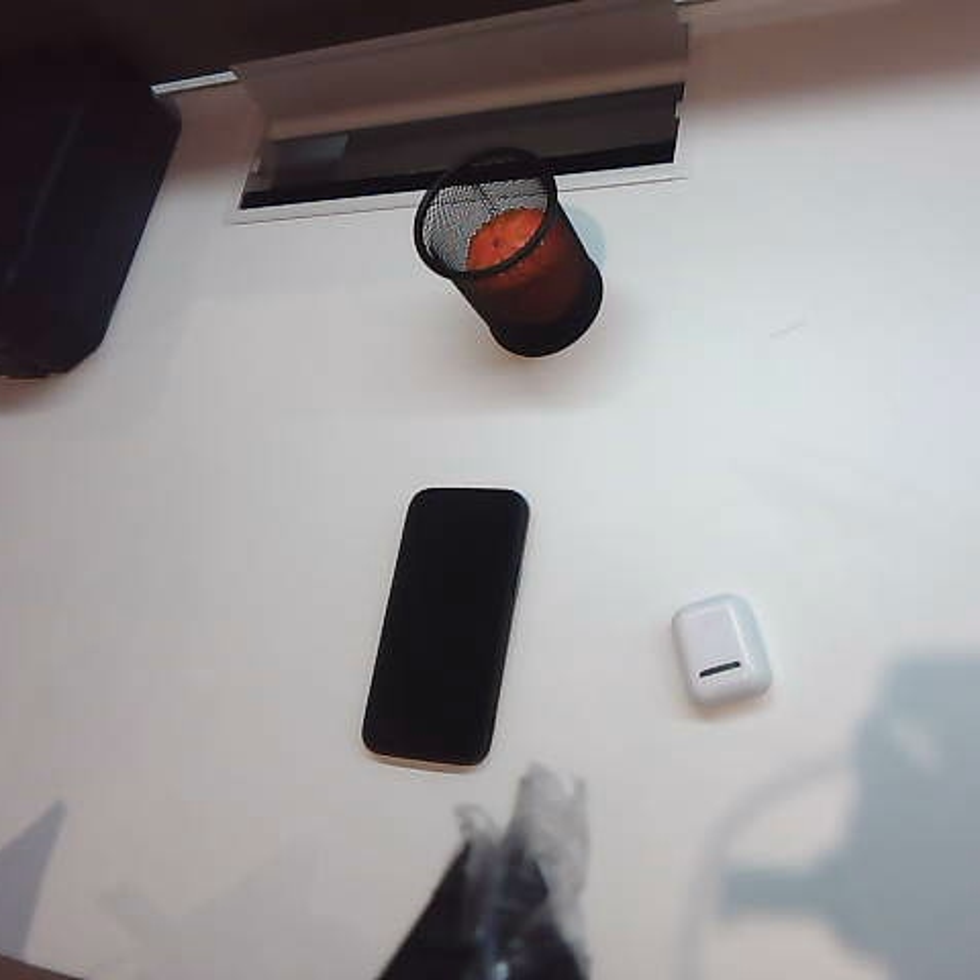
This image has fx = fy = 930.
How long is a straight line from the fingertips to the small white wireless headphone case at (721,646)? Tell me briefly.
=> About 393 mm straight-line.
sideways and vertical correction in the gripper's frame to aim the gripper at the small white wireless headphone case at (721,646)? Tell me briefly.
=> Shift 73 mm right and 238 mm down.
